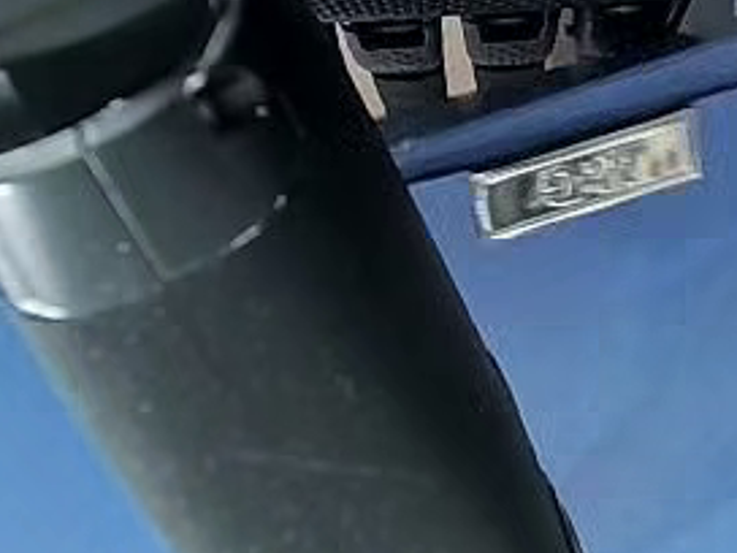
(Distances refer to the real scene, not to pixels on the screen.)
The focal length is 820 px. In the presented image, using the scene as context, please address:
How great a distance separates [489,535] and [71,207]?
46 mm

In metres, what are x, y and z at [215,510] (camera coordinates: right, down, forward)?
(-0.013, 0.020, 0.071)

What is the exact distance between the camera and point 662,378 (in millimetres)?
116

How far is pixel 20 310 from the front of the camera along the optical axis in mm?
65

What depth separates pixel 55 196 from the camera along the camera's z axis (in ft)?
0.191

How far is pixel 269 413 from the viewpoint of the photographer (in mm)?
66

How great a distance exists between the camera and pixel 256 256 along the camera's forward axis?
0.061 m

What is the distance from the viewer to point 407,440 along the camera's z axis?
0.070m

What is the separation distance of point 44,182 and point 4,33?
0.039 ft

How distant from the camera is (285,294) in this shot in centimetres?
6.3

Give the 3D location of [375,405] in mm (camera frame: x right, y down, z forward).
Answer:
(1, 10, 68)

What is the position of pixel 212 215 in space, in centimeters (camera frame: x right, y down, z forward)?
(-1.1, -0.5, 5.9)

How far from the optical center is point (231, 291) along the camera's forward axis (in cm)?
6.2

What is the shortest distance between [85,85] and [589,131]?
0.067 meters

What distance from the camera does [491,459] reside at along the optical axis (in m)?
0.075

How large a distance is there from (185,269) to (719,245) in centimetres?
7.9
